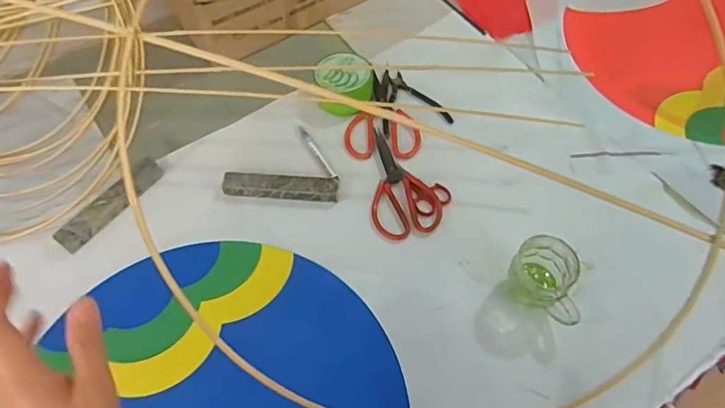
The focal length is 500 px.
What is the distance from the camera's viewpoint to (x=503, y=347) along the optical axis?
67.9cm

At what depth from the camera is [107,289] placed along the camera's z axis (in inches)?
26.26

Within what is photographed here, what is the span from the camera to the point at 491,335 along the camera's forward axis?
2.262ft

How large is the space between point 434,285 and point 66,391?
51.0 cm

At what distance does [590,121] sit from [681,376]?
1.344 feet

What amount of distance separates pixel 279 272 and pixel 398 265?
0.17m

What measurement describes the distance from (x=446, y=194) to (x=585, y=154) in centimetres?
24.6

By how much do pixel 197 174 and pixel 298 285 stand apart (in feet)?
0.84

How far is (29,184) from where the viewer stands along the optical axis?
2.611ft

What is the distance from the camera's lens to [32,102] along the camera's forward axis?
0.88 meters

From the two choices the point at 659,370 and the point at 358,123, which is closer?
the point at 659,370

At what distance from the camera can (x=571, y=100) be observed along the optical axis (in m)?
0.86

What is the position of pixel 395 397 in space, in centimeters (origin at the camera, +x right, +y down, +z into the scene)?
(4.3, 24.7, 64.4)

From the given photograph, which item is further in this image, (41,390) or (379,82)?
(379,82)

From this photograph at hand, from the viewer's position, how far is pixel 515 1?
3.319 ft

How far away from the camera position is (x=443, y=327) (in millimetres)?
710

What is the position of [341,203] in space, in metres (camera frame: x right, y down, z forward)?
(-0.032, -0.001, 0.781)

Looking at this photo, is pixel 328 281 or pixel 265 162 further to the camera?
pixel 265 162

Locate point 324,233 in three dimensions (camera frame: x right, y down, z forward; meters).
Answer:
(-0.059, 0.045, 0.771)

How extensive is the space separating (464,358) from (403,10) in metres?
0.71

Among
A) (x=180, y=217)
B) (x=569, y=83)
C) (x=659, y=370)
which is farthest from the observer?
(x=569, y=83)

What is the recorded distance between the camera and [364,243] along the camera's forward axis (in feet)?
2.50

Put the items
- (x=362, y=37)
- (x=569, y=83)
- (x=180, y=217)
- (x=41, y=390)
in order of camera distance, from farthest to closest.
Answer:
(x=362, y=37) > (x=569, y=83) > (x=180, y=217) > (x=41, y=390)
